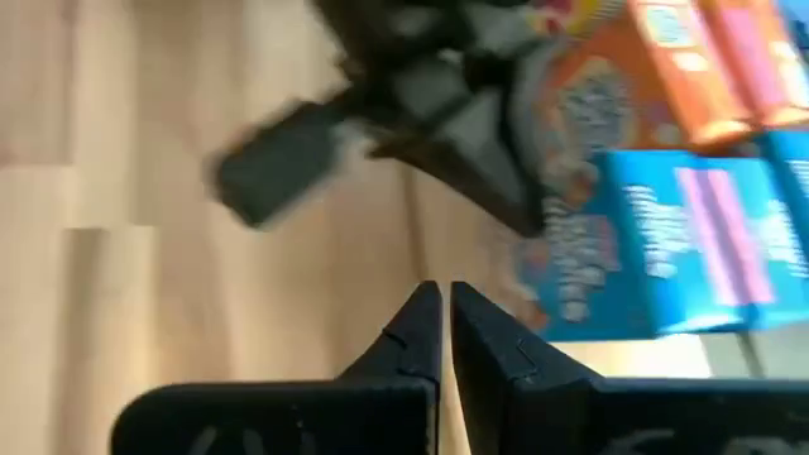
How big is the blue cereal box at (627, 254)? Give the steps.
True span ≈ 7.0 cm
Edges: (617, 152), (636, 338)
Span in the image = sqrt((636 - 617)^2 + (338 - 152)^2) = 187 px
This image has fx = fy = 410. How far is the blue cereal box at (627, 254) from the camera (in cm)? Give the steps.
Distance from the camera = focal length * true span / span in the image = 410 * 7.0 / 187 = 15.3 cm
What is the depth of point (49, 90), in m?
0.25
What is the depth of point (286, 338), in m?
0.26
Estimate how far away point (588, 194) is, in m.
0.17
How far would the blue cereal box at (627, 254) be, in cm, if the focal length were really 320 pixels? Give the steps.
Distance from the camera = focal length * true span / span in the image = 320 * 7.0 / 187 = 12.0 cm
